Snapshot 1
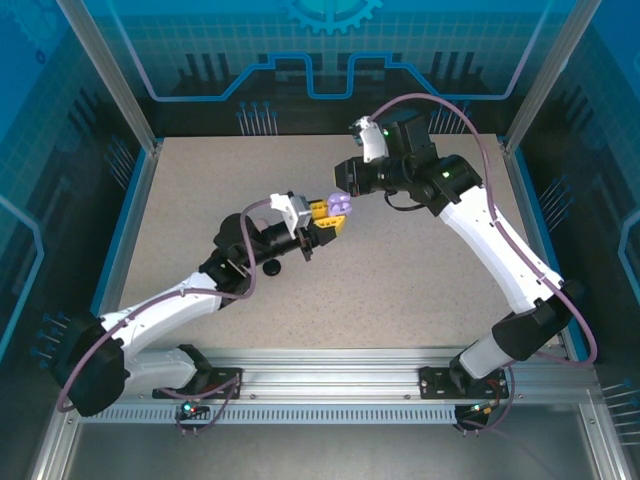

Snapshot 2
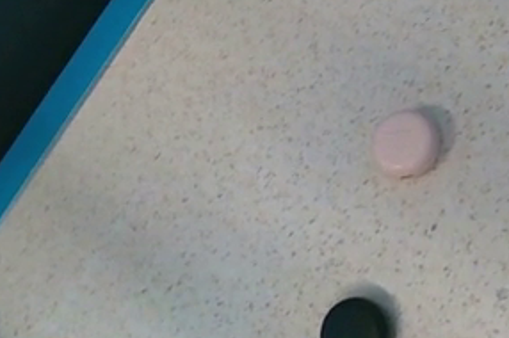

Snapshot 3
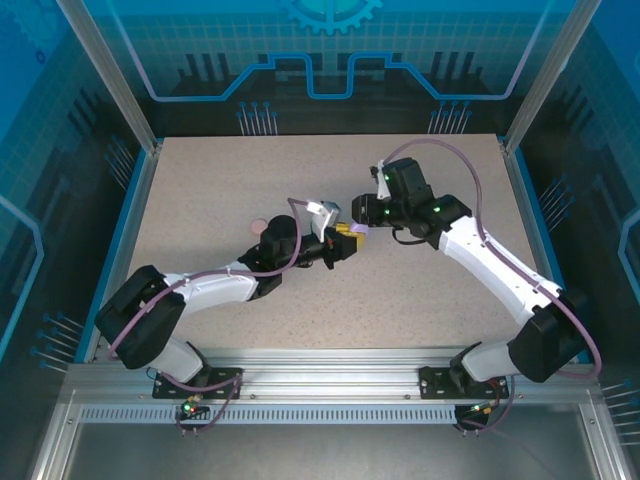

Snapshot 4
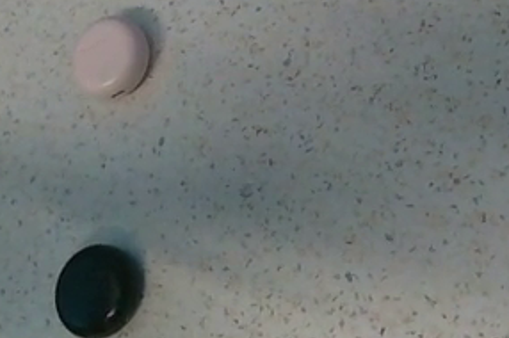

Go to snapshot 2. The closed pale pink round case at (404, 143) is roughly 4.7 cm across.
